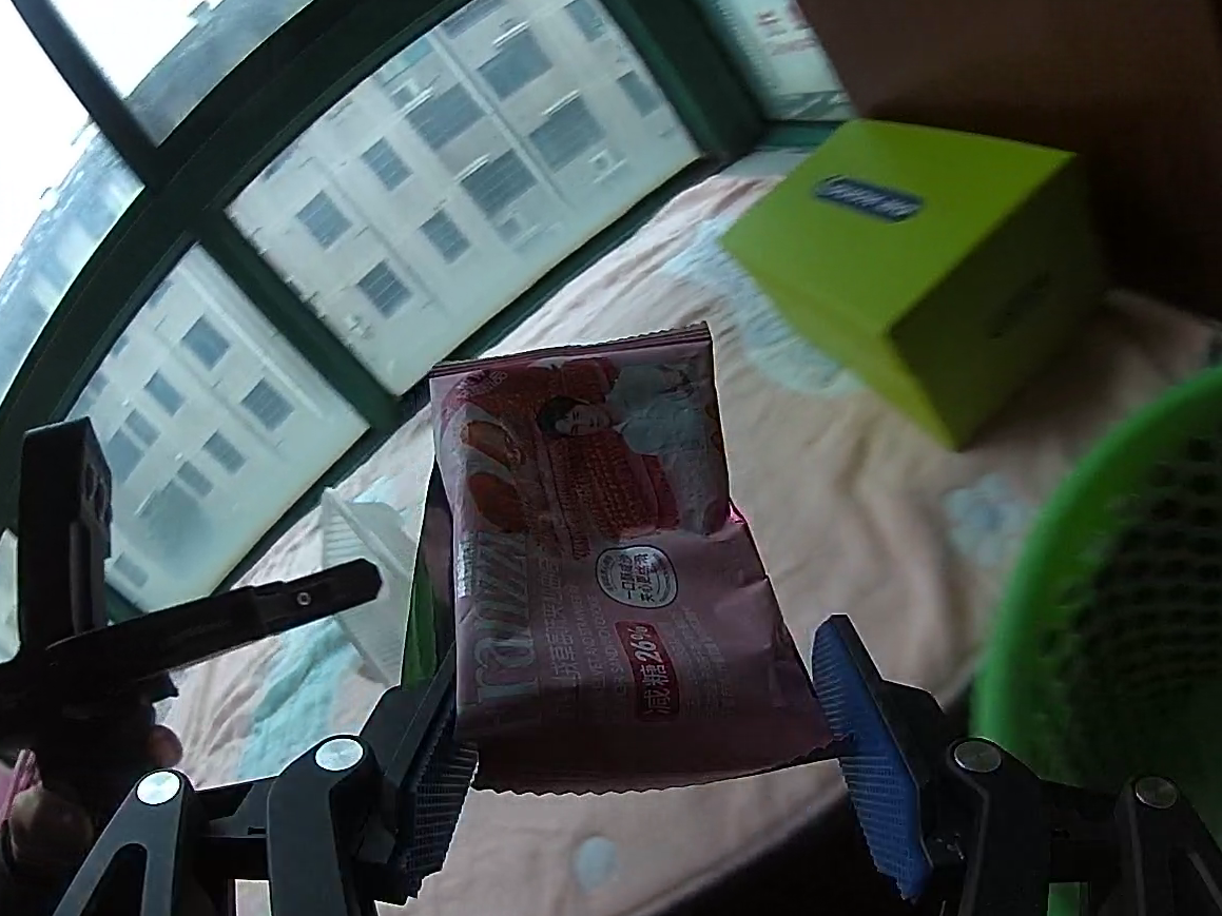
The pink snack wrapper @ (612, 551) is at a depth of 10.4cm.
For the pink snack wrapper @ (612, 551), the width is 5.0cm.
